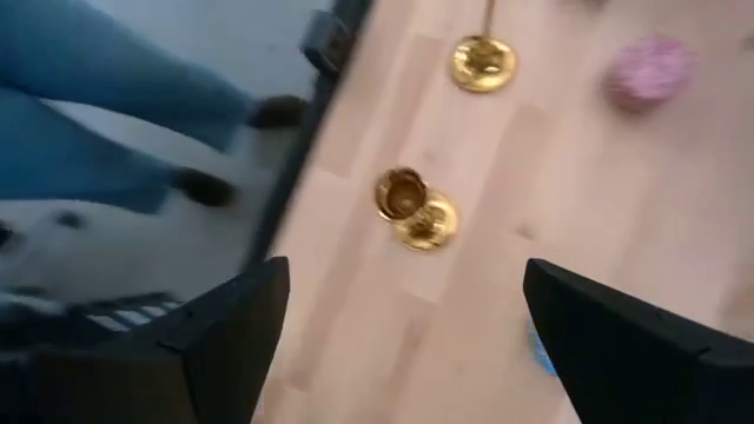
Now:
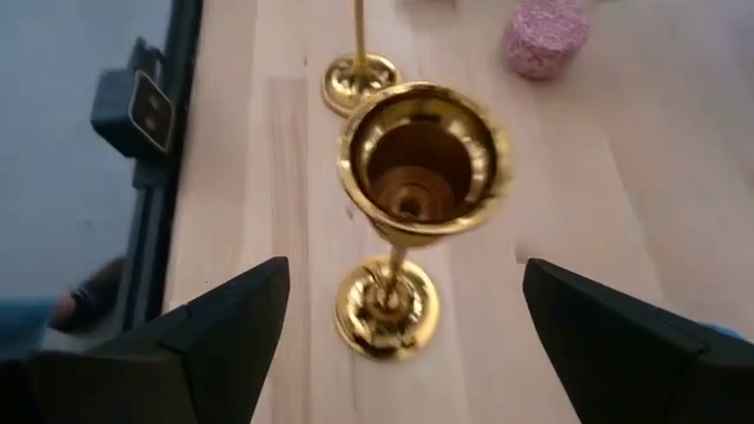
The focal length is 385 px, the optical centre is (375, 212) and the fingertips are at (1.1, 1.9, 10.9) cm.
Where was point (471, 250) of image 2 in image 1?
[490, 213]
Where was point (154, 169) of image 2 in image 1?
[327, 79]
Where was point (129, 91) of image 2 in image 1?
[327, 32]
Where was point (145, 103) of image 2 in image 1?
[334, 40]
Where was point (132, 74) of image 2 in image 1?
[332, 19]
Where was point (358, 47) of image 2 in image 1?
[483, 33]
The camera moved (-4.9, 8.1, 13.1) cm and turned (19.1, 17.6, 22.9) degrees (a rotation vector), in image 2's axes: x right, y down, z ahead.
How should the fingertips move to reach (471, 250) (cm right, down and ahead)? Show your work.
In image 1: (490, 213)
Lens distortion: small
Without the rotation = (490, 213) rotated by (-19.1, -17.6, -22.9) degrees = (390, 318)
Disparity in x = 390 - 471 = -81 px
Pixels from centre = 390 - 375 = 15 px
Depth = (focal length * move right - pixels from centre * move ahead) / disparity = (385 * (-4.9) - 15 * 13.1) / (-81) = (-1886.5 - 196.5) / (-81) = -2083 / (-81) = 25.7 cm
Right of the camera = (x - centre x) * depth / focal length = (471 - 375) * 25.7 / 385 = 6.4 cm
Down from the camera = (y - centre y) * depth / focal length = (250 - 212) * 25.7 / 385 = 2.5 cm
From the fingertips = (right, down, depth) - fingertips = (6.4, 2.5, 25.7) - (1.1, 1.9, 10.9) = (5.3, 0.6, 14.8) cm
Between the fingers? no
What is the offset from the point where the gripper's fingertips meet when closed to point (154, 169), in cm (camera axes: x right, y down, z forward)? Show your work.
In image 1: (327, 79)
Lens distortion: small
Without the rotation = (327, 79) rotated by (-19.1, -17.6, -22.9) degrees = (179, 258)
Disparity in y = 258 - 169 = 89 px
Pixels from centre = 258 - 212 = 46 px
Depth = (focal length * move down - pixels from centre * move ahead) / disparity = (385 * 8.1 - 46 * 13.1) / 89 = (3118.5 - 602.6) / 89 = 2515.9 / 89 = 28.3 cm
Right of the camera: about -16.4 cm
Down from the camera: about -3.2 cm
From the fingertips = (right, down, depth) - fingertips = (-16.4, -3.2, 28.3) - (1.1, 1.9, 10.9) = (-17.5, -5.1, 17.4) cm
Between the fingers? no
